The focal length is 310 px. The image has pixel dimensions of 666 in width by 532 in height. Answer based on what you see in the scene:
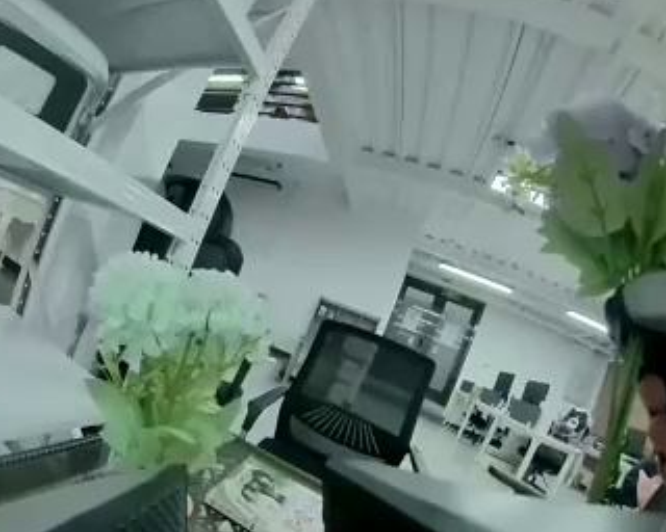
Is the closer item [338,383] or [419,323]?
[338,383]

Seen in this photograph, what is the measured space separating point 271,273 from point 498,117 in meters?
2.75

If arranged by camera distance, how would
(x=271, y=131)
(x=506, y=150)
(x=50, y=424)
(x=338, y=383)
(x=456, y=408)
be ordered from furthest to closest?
(x=456, y=408) > (x=271, y=131) > (x=506, y=150) > (x=338, y=383) > (x=50, y=424)

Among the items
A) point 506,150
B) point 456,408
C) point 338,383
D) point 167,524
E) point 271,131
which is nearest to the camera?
point 167,524

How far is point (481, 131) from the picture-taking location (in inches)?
98.99

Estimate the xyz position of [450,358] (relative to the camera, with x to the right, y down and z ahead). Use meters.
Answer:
(1.899, 1.400, 4.895)

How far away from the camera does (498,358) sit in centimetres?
471.8

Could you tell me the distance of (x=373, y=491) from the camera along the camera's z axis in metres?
0.06

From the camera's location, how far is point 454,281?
5.06 metres

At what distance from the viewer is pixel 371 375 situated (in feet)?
3.72

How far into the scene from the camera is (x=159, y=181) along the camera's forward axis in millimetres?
877

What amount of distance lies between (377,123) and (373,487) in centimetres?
296.7

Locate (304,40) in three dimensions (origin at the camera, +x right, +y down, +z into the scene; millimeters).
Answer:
(-103, -1411, 1810)

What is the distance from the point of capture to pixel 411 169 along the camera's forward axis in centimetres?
316.5

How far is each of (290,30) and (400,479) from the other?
83.7cm

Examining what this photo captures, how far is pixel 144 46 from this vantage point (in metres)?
0.58

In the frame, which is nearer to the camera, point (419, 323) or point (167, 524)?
point (167, 524)

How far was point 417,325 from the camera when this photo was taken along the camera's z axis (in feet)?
16.37

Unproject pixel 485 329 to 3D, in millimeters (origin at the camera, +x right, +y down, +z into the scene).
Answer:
(2433, 924, 4891)

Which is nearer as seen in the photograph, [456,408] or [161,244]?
[161,244]

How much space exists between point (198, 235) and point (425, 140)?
2692 millimetres

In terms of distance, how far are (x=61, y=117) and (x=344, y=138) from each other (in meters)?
2.64

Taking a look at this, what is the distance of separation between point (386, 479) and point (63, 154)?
40.6 centimetres
